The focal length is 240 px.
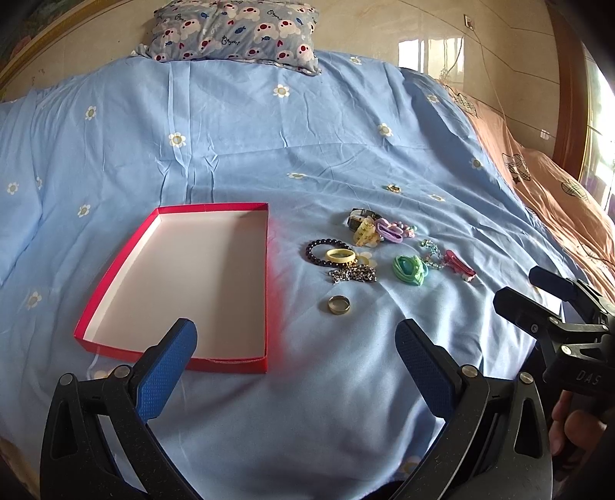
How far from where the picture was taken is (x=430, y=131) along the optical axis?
24.79 inches

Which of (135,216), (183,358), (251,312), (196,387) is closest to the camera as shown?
(183,358)

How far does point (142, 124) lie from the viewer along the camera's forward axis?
458mm

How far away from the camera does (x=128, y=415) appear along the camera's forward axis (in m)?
0.042

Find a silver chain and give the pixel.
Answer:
[353, 274]

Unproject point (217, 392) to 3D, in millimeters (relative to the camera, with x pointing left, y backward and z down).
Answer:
(66, -164, 116)

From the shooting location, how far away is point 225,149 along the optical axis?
555 millimetres

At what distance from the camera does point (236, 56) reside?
510 mm

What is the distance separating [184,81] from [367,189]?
0.574 metres

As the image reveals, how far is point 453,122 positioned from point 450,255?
0.629m

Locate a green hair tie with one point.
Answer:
(408, 269)

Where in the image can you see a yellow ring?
(339,256)

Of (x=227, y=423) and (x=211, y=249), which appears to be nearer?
(x=227, y=423)

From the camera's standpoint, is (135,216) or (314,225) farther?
(135,216)

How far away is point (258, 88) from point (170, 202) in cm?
40.0

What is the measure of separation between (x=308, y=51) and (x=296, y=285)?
0.684m

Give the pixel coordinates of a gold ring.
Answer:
(338, 305)

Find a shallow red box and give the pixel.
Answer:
[261, 269]

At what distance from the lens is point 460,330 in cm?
19.4

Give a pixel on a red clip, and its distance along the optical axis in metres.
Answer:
[459, 265], 0.274 metres

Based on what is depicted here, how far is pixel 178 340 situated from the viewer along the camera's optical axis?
87 millimetres

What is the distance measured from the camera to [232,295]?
25.7 centimetres

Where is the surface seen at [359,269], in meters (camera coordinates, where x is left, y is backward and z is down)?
(-0.079, -0.292, 0.021)
